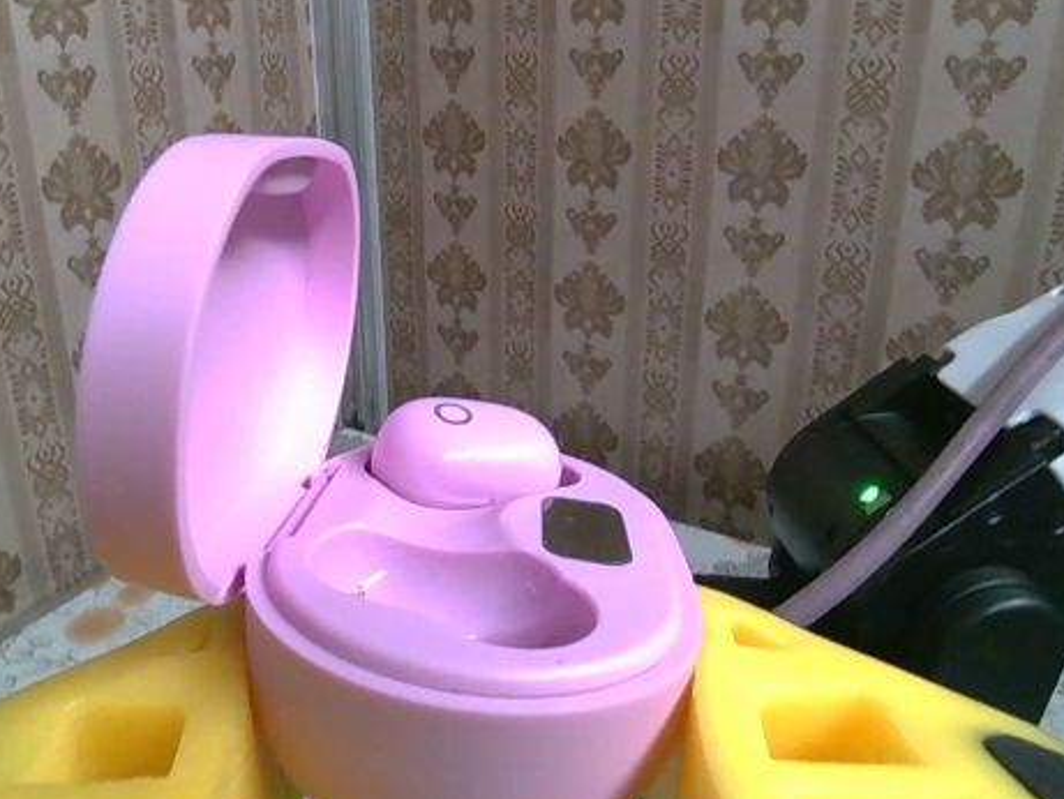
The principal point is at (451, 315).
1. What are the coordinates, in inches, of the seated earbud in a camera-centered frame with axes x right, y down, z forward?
[0.0, 0.6, 3.7]
